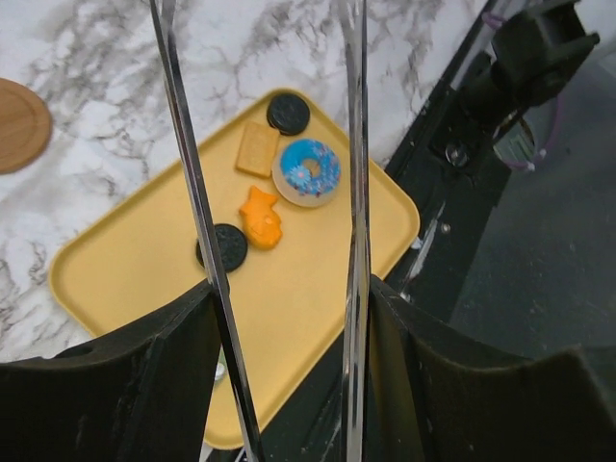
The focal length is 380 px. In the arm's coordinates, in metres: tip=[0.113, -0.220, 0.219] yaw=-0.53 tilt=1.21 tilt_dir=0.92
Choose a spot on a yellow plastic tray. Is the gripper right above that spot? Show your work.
Yellow plastic tray: pixel (131, 264)
Spot straight below the gripper: (236, 324)
Error right in the image ~ -0.093 m
Error up in the image ~ 0.048 m
Image right, in the arm's axes = (cos(yaw), sin(yaw)) = (cos(-0.53), sin(-0.53)) = (0.863, -0.506)
Image up, in the arm's axes = (-sin(yaw), cos(yaw)) = (0.506, 0.863)
Move = error right * image right + error up * image up = -0.093 * (0.863, -0.506) + 0.048 * (0.506, 0.863) = (-0.056, 0.088) m
New position = tip + move = (0.113, -0.220) + (-0.056, 0.088) = (0.057, -0.132) m
Length of the move = sqrt((-0.056)**2 + 0.088**2) = 0.104 m
Lined up (within 0.02 m)? 0.104 >= 0.02, so no
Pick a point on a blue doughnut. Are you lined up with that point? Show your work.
Blue doughnut: pixel (300, 151)
Spot straight below the gripper: (236, 324)
Error right in the image ~ 0.049 m
Error up in the image ~ 0.163 m
Image right, in the arm's axes = (cos(yaw), sin(yaw)) = (cos(-0.53), sin(-0.53)) = (0.863, -0.506)
Image up, in the arm's axes = (-sin(yaw), cos(yaw)) = (0.506, 0.863)
Move = error right * image right + error up * image up = 0.049 * (0.863, -0.506) + 0.163 * (0.506, 0.863) = (0.125, 0.116) m
New position = tip + move = (0.113, -0.220) + (0.125, 0.116) = (0.238, -0.104) m
Length of the move = sqrt(0.125**2 + 0.116**2) = 0.171 m
Lined up (within 0.02 m)? 0.171 >= 0.02, so no
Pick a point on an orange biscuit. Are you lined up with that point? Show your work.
Orange biscuit: pixel (260, 140)
Spot straight below the gripper: (236, 324)
Error right in the image ~ 0.013 m
Error up in the image ~ 0.182 m
Image right, in the arm's axes = (cos(yaw), sin(yaw)) = (cos(-0.53), sin(-0.53)) = (0.863, -0.506)
Image up, in the arm's axes = (-sin(yaw), cos(yaw)) = (0.506, 0.863)
Move = error right * image right + error up * image up = 0.013 * (0.863, -0.506) + 0.182 * (0.506, 0.863) = (0.103, 0.150) m
New position = tip + move = (0.113, -0.220) + (0.103, 0.150) = (0.216, -0.070) m
Length of the move = sqrt(0.103**2 + 0.150**2) = 0.182 m
Lined up (within 0.02 m)? 0.182 >= 0.02, so no
